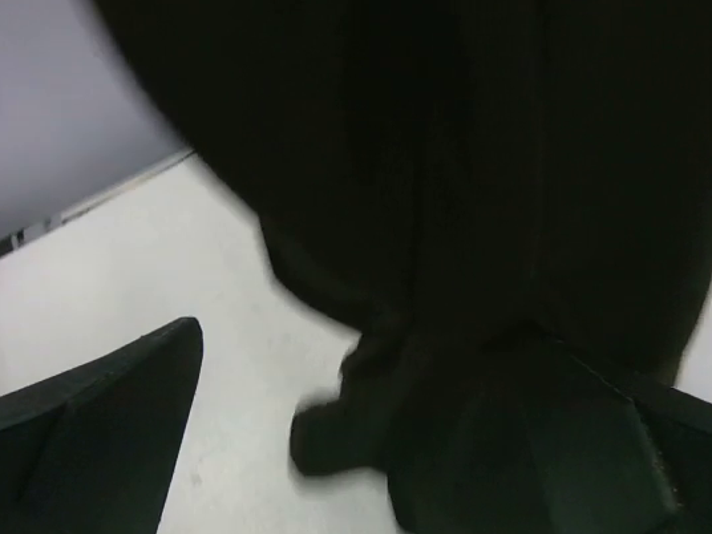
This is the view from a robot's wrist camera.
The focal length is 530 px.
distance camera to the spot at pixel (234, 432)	38.7 centimetres
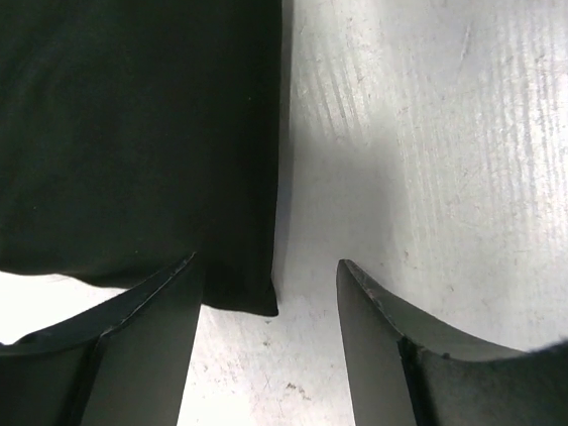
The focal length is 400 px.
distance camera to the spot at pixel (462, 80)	12.6 centimetres
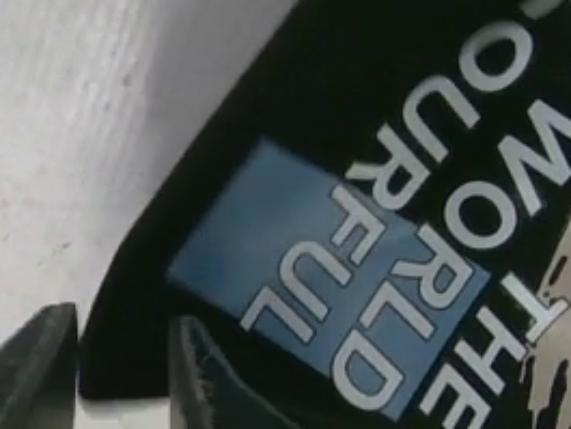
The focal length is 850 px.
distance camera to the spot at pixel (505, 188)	15.7 centimetres
